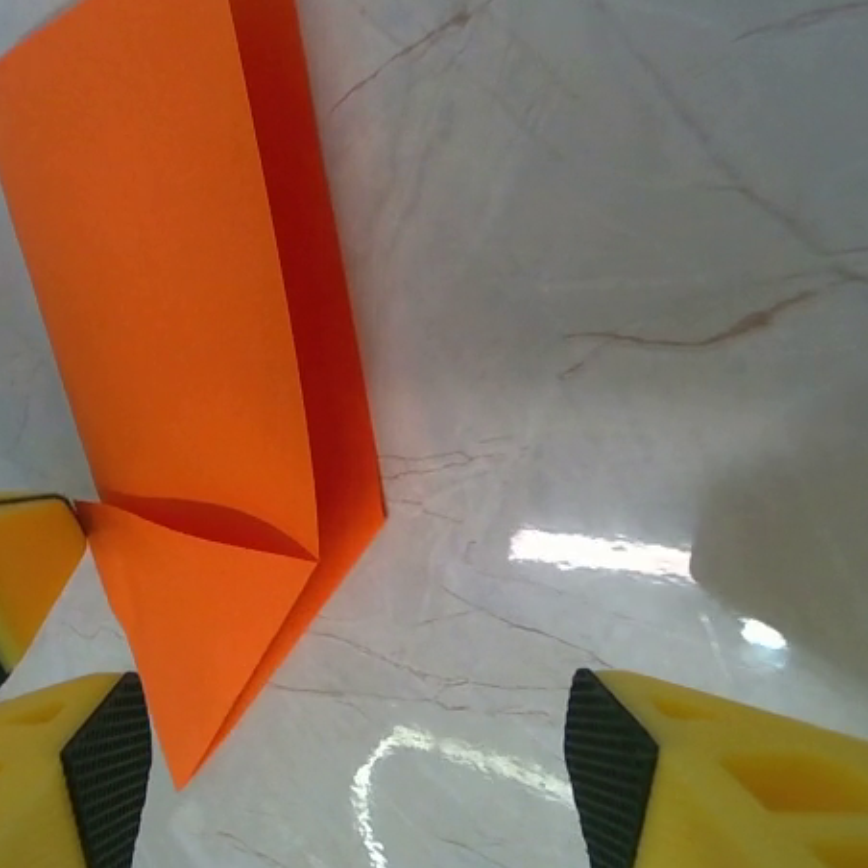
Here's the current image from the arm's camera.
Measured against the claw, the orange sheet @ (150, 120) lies left.
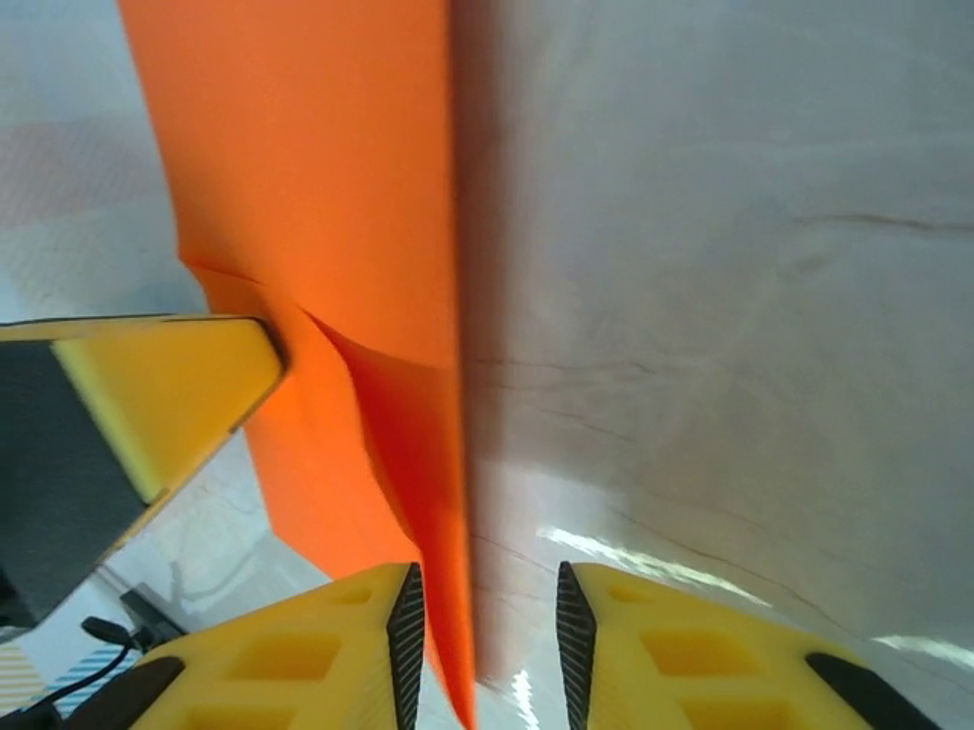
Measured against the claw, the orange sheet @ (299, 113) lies left.
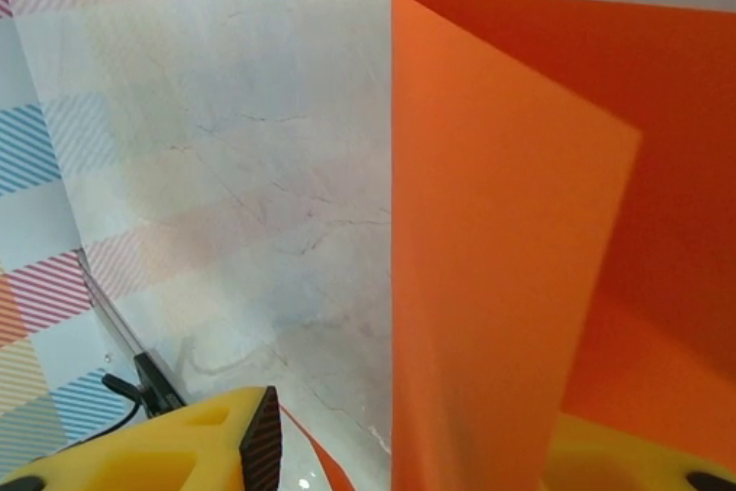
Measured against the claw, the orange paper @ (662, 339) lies right.
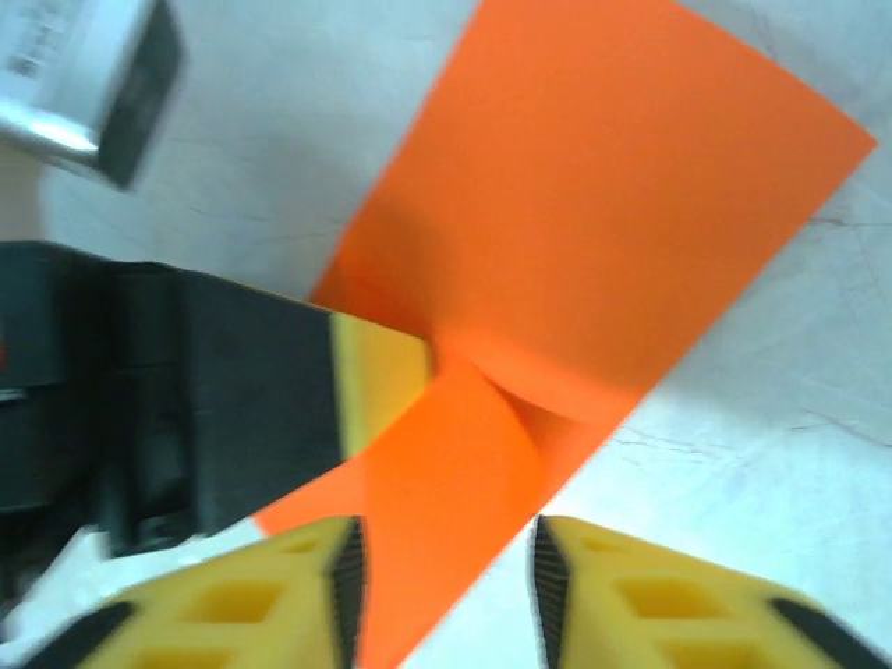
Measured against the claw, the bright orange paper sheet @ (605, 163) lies right.
